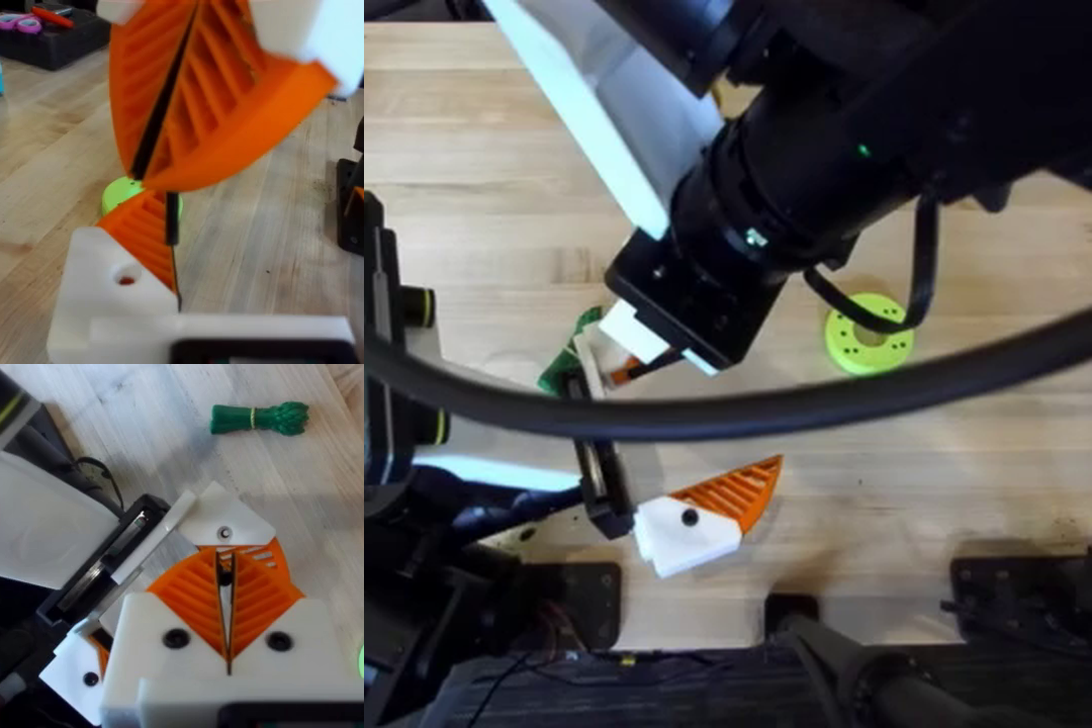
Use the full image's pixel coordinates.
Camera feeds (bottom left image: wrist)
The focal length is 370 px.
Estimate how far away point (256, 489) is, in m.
0.40
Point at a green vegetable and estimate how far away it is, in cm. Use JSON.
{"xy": [261, 417], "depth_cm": 37.3}
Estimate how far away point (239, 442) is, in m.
0.39
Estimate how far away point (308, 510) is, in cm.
39.3
